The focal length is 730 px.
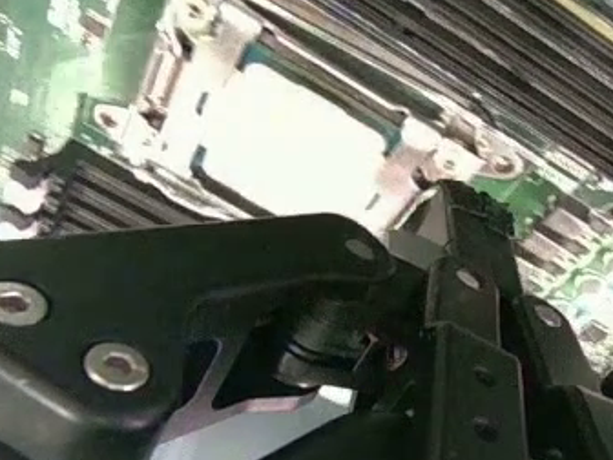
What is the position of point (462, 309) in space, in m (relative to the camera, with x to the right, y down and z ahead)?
(0.023, 0.012, 0.107)

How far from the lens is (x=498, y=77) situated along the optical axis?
0.529ft

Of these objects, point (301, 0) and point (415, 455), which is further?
point (301, 0)

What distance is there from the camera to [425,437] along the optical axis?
75 mm

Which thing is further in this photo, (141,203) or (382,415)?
(141,203)

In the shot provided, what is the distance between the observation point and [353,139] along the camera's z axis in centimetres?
18.1

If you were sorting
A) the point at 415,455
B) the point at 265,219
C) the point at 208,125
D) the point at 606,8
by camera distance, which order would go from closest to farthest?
the point at 415,455, the point at 265,219, the point at 606,8, the point at 208,125

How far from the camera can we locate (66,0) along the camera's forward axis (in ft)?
0.62

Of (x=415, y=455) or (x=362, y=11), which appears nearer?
(x=415, y=455)

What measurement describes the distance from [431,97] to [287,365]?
0.09 meters

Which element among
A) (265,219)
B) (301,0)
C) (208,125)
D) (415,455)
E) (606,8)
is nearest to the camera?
(415,455)

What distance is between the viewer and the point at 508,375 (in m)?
0.09

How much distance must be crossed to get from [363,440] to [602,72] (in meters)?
0.11

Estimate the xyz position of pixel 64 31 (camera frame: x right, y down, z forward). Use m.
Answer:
(-0.061, -0.050, 0.197)

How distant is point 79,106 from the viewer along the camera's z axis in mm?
213

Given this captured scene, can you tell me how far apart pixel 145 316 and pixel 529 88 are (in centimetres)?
11.4

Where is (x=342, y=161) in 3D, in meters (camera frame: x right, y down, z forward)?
(0.009, -0.017, 0.186)

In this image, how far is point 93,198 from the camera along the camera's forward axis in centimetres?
23.5

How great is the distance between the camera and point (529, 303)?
4.72 inches

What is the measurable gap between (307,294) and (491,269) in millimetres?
41

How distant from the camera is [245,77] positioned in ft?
0.59

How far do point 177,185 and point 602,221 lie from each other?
4.72 inches

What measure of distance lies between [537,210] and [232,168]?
8.2 cm
